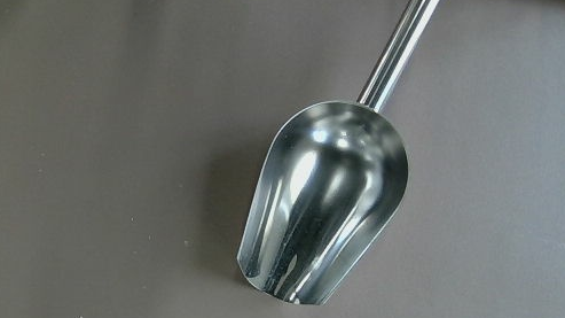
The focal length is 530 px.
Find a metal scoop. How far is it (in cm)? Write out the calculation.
Pixel: (330, 187)
Endpoints: (295, 114), (407, 163)
Size in the image = sqrt((407 - 295)**2 + (163 - 114)**2) = 122 px
Physical size ~ 8.2 cm
Depth = focal length * physical size / size in the image = 530 * 8.2 / 122 = 35.6 cm
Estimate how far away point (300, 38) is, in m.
0.410
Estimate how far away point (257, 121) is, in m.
0.403
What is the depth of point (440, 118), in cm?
40.6
